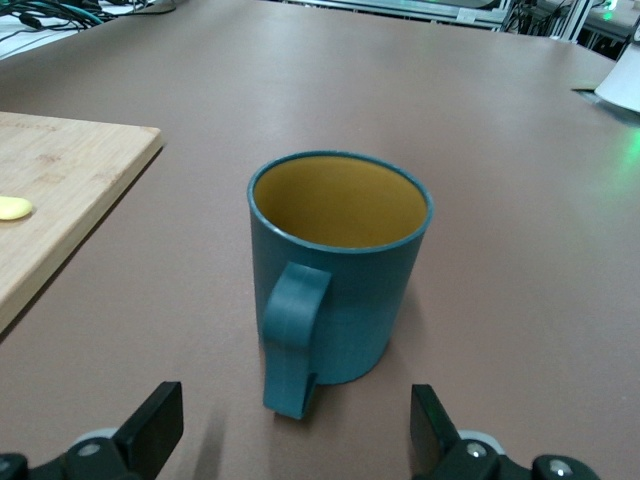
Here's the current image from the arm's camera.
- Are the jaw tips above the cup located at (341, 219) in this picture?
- No.
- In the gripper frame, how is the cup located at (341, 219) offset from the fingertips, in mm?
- Right: 20 mm; up: 71 mm; forward: 56 mm.
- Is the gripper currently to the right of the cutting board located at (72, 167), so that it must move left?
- Yes.
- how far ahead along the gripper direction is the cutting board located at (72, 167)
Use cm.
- 15.8 cm.
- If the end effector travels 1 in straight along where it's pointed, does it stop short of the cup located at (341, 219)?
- Yes.
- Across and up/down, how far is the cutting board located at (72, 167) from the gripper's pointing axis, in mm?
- Left: 193 mm; up: 111 mm.
